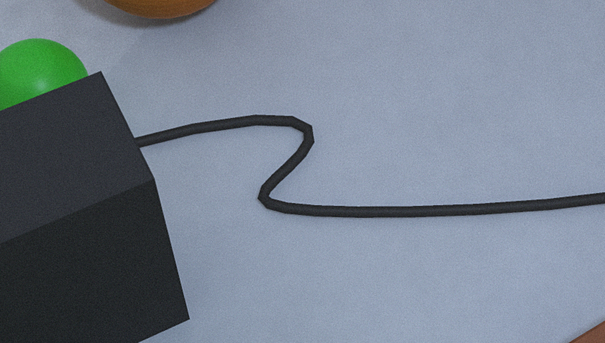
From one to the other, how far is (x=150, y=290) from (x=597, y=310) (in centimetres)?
15.7

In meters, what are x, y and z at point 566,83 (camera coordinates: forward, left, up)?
(0.457, -0.105, 0.035)

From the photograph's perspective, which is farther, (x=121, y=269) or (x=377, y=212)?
(x=377, y=212)

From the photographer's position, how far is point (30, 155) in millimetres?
326

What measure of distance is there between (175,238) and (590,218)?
0.153m

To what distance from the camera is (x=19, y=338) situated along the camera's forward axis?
36.1cm

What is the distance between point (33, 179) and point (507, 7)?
23.3 centimetres

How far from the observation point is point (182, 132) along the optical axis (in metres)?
0.444

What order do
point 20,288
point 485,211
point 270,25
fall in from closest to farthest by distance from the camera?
point 20,288 → point 485,211 → point 270,25

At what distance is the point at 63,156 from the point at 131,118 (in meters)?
0.127

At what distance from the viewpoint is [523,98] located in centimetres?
45.4

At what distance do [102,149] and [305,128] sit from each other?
13.1cm

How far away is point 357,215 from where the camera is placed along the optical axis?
0.425 meters

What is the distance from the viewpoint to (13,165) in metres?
0.325

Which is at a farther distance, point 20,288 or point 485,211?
point 485,211

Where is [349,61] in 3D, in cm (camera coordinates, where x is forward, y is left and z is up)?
(46.5, -1.9, 4.4)

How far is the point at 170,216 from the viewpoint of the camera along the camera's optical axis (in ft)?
1.409

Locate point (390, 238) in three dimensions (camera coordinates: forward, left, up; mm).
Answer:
(423, -32, -24)

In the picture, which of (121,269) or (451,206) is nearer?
(121,269)

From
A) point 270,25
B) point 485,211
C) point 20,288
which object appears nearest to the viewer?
point 20,288

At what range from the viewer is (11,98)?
16.39 inches

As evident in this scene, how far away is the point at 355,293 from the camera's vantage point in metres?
0.412
